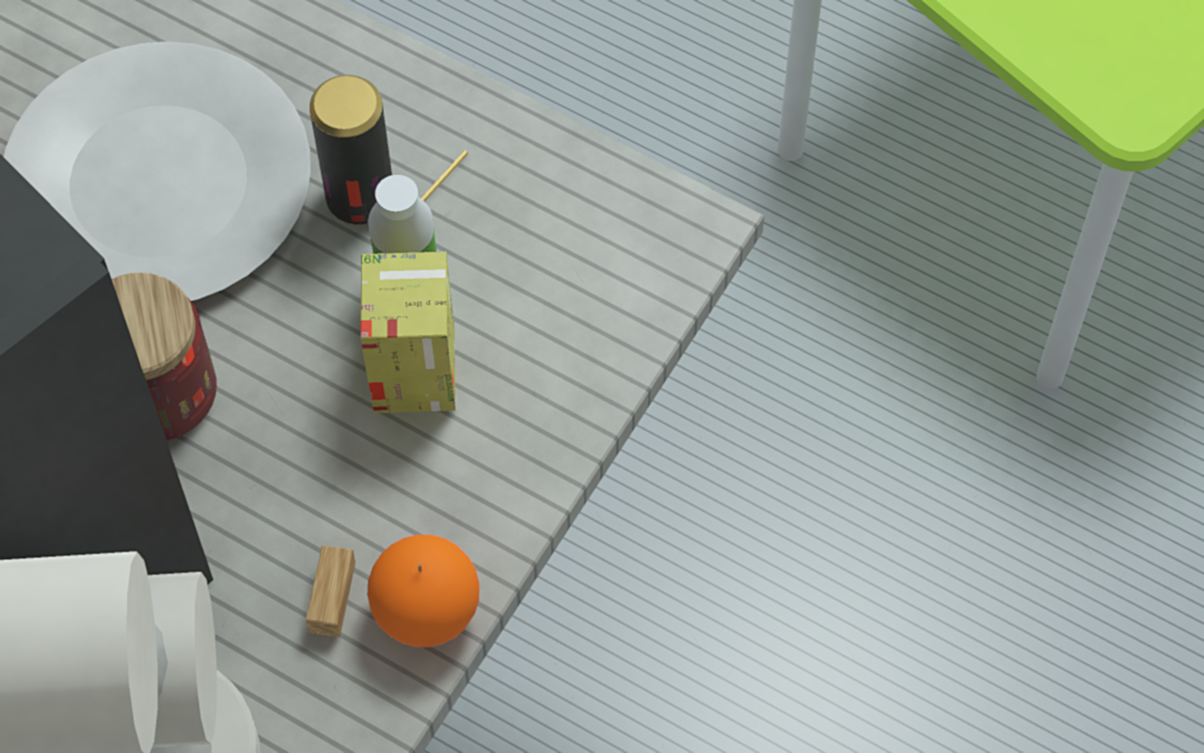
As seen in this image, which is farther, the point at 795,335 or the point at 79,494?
the point at 795,335

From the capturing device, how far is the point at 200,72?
208.2cm

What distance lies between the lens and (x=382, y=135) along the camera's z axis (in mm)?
1947

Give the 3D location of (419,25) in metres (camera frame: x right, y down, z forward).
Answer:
(-0.204, -0.390, 2.965)

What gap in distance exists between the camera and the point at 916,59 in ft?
9.658

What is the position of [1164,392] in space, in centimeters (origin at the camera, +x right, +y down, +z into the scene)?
(58.1, 1.6, 275.6)

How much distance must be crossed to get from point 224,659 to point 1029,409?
1136mm

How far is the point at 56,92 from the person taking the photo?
6.789 feet

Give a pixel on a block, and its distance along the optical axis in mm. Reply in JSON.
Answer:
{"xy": [330, 591], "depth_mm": 1870}

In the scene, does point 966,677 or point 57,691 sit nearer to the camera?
point 57,691

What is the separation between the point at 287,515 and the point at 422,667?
0.508 ft

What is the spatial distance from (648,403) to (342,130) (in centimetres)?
30.5

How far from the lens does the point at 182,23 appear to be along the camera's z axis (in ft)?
6.950

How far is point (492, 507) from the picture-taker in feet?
6.319

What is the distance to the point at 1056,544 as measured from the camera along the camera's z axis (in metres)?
2.679

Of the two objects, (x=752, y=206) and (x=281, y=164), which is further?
(x=752, y=206)

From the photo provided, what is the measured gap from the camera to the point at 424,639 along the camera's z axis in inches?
72.25

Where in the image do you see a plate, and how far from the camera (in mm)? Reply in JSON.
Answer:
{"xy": [168, 161], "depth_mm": 2055}

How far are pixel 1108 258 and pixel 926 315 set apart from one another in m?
0.209
